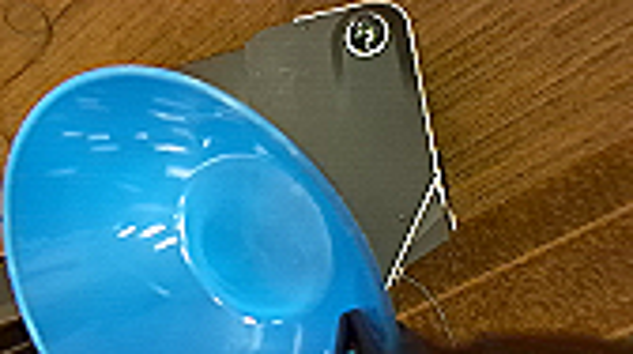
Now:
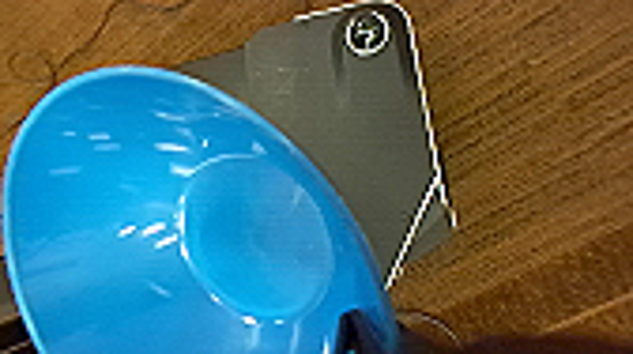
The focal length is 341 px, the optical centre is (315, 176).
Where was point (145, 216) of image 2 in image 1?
moved
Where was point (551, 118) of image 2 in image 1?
[536, 45]
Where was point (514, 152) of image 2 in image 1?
[499, 80]
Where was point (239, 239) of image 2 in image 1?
moved
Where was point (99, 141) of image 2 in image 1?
moved
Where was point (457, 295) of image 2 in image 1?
hidden
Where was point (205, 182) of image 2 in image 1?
moved
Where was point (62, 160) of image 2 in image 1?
moved
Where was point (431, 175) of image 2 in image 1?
on the gripper
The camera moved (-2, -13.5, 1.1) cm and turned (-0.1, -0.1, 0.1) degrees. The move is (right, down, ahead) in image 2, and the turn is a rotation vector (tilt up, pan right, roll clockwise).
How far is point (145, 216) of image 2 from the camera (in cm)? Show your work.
Match in image 1: it moved, so can't triangulate
Depth ~ 18.2 cm
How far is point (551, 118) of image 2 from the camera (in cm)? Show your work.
Match in image 1: (536, 45)
Lens distortion: small
Corrected for the turn = (536, 45) rotated by (0.1, 0.1, -0.1) degrees = (537, 44)
Disparity in y = 44 - 118 = -74 px
Pixels from centre = 44 - 176 = -132 px
Depth = (focal length * move down - pixels from centre * move ahead) / disparity = (341 * (-13.5) - (-132) * 1.1) / (-74) = (-4603.5 - (-145.2)) / (-74) = -4458.3 / (-74) = 60.2 cm
